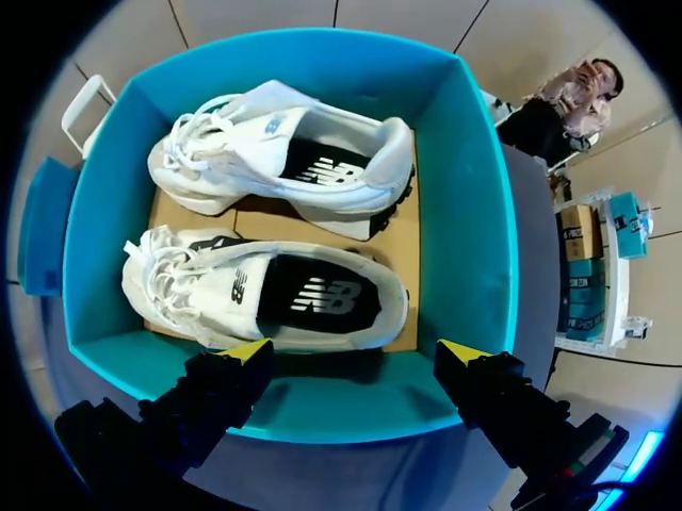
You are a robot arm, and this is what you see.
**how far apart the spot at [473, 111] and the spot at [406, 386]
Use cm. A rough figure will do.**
Around 22 centimeters.

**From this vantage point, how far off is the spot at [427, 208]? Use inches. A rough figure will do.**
Around 9 inches.

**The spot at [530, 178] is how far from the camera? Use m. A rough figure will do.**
Around 0.30 meters.

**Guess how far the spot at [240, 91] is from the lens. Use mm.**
Around 174 millimeters.

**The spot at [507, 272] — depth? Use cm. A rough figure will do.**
Around 11 centimeters.

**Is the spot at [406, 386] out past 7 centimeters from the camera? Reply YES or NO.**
YES.

